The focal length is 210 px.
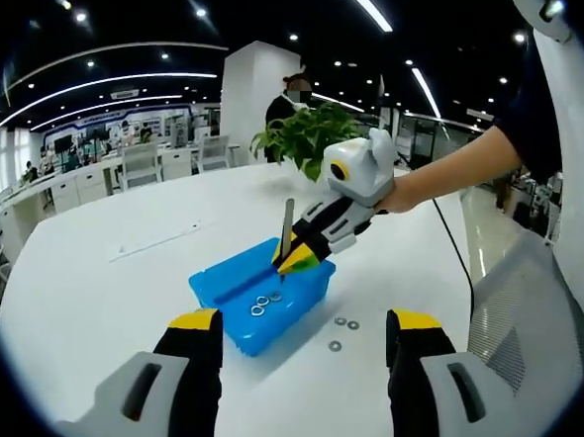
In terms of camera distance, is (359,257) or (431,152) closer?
(359,257)

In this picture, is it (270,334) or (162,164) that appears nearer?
(270,334)

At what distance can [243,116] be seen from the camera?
9.951 ft

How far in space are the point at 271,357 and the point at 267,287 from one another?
123 millimetres

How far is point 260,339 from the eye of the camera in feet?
0.626

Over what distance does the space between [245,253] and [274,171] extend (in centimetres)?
87.6

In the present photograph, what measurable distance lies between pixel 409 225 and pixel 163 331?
2.038 feet

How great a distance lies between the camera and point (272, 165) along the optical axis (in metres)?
1.323

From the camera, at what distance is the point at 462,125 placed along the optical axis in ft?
11.919

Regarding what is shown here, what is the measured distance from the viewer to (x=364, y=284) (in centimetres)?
32.0

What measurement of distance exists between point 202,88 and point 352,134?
585.0 cm

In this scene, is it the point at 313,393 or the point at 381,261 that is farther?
the point at 381,261

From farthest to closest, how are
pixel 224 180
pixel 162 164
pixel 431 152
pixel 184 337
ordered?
pixel 431 152
pixel 162 164
pixel 224 180
pixel 184 337

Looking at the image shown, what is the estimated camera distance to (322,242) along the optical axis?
0.767 ft

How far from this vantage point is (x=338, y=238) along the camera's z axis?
228mm

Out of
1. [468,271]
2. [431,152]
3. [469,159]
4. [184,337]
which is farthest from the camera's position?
[431,152]

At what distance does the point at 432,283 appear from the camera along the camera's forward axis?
0.308 meters

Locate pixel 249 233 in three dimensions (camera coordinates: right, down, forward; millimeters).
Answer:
(-96, 35, 468)

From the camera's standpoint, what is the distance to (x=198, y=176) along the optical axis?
992 millimetres

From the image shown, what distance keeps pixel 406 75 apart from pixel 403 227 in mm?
4612

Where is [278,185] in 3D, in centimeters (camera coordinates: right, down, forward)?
(-5.6, -13.7, 85.9)

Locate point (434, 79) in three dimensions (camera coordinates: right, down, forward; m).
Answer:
(2.933, -2.950, 2.888)

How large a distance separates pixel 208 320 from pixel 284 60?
156.72 inches
